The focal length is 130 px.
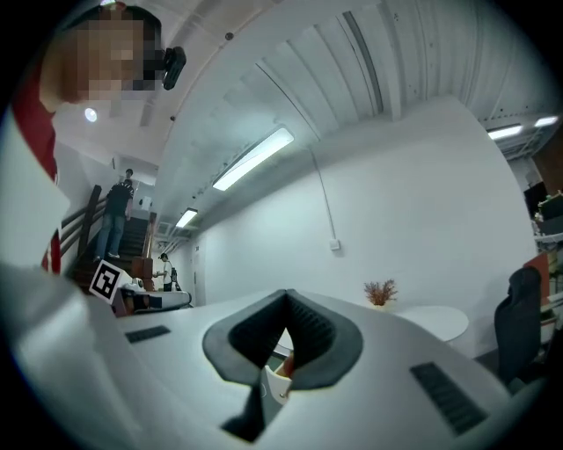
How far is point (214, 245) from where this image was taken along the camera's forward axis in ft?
8.879

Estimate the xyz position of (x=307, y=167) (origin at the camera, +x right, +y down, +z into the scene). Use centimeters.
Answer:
(28.4, -69.3, 156.4)

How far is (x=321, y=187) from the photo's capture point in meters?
1.386

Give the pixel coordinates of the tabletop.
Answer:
[435,319]

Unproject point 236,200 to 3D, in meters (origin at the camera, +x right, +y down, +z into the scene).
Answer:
(-0.937, -0.427, 2.452)

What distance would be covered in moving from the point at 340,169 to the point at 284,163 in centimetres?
86.5

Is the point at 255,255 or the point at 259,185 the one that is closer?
the point at 255,255

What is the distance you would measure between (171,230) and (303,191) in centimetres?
415.1

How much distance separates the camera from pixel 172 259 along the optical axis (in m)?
5.314

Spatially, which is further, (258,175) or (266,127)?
(258,175)

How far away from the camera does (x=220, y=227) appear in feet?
8.760

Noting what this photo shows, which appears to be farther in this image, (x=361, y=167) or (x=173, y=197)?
(x=173, y=197)

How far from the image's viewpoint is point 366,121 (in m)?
1.168

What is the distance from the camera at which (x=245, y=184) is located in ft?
7.537

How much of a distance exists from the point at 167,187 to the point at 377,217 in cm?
317.8

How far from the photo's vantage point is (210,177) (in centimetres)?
198.1

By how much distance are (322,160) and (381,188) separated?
74.5cm

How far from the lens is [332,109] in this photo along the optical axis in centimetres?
111.3
